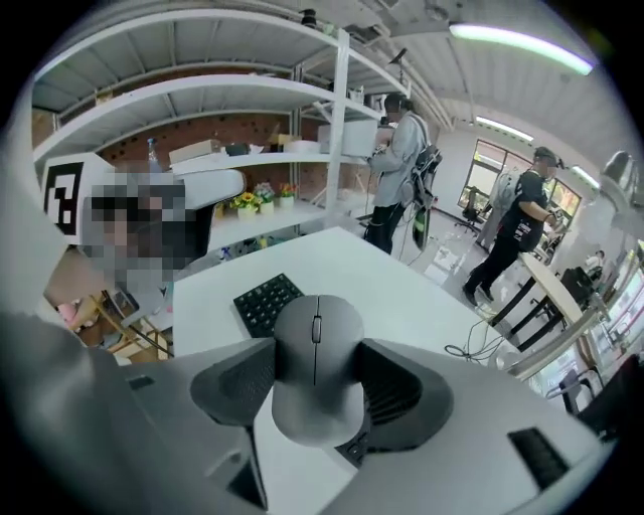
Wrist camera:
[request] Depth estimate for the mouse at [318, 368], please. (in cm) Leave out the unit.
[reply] 9.1
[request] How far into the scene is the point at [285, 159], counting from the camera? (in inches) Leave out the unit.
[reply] 30.9
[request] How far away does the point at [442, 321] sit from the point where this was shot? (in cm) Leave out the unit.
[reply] 28.2
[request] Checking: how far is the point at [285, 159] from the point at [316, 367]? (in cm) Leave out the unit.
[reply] 98.8
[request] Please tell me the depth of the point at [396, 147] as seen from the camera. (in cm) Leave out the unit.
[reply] 71.5
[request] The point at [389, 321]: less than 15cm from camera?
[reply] no
